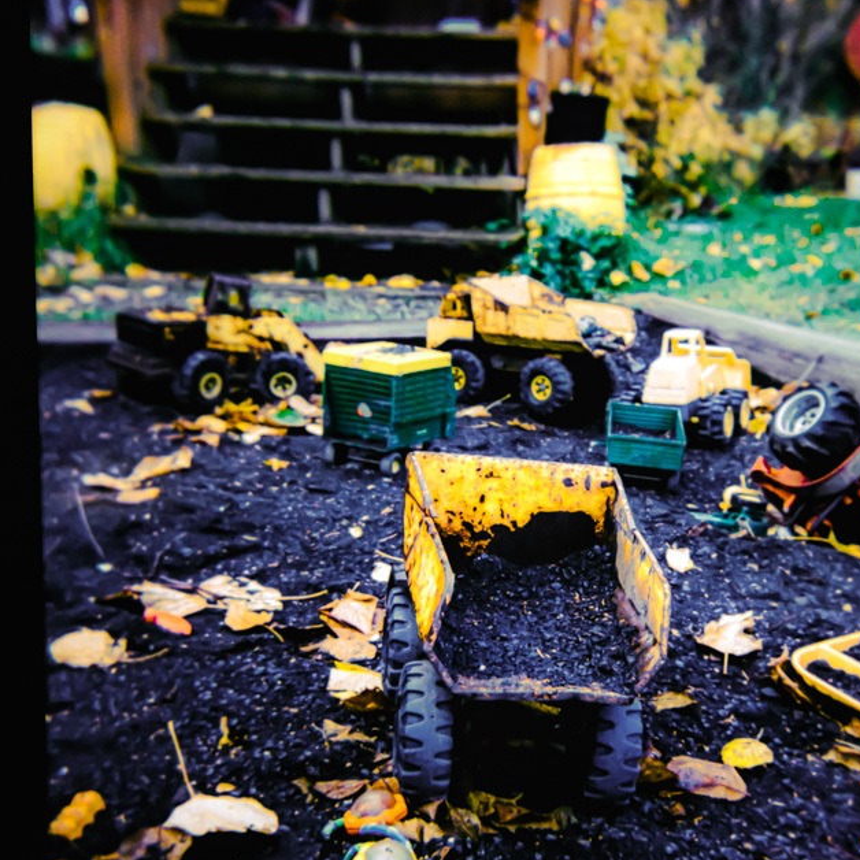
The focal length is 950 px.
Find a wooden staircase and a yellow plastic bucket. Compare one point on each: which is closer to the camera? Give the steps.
Wooden staircase: at (326, 151), depth ≈ 306.3 cm
Yellow plastic bucket: at (70, 156), depth ≈ 271.8 cm
Depths: 271.8 < 306.3
Closer to the camera: yellow plastic bucket
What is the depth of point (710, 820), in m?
2.725
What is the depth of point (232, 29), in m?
2.928
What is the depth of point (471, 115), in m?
3.070
